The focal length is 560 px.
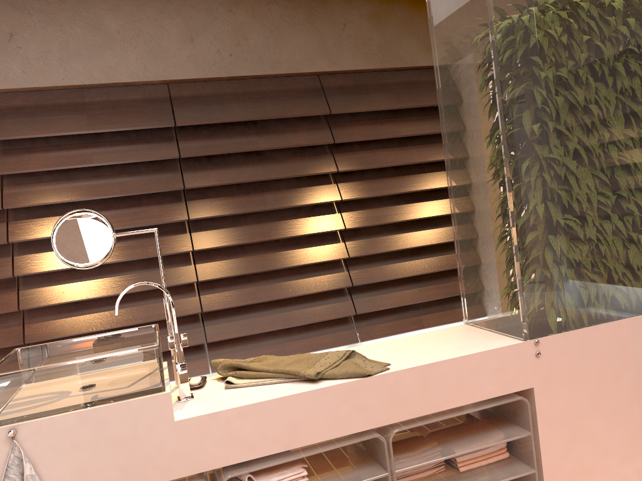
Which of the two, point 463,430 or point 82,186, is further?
point 82,186

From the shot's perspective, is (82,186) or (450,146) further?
(82,186)

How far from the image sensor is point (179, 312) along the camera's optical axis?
3.35m

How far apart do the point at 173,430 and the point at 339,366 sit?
0.50 m

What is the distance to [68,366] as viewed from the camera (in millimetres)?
1365

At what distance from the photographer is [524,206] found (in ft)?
5.69

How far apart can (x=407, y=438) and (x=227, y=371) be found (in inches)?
25.1

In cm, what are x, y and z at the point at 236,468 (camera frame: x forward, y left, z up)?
(151, 23, -62)

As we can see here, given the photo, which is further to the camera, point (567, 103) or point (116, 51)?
point (116, 51)

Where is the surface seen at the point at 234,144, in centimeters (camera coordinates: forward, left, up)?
(344, 54, 60)

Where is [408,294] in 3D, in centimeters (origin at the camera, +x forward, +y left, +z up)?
(381, -60, -37)

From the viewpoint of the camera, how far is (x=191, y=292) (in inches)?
135

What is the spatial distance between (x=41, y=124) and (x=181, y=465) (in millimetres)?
2417

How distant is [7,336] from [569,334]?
287 cm

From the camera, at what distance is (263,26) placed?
3534 mm

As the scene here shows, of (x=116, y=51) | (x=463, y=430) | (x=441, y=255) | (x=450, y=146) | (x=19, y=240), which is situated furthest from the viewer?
(x=441, y=255)

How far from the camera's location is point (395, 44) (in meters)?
3.80

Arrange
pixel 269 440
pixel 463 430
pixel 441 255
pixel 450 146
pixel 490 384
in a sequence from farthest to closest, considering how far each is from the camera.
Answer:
pixel 441 255 > pixel 450 146 > pixel 463 430 > pixel 490 384 > pixel 269 440

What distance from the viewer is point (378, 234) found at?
12.4ft

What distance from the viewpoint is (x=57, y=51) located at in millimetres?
3191

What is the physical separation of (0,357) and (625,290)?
312 centimetres

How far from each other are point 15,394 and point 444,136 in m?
1.56

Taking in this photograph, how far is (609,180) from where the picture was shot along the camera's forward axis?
183cm
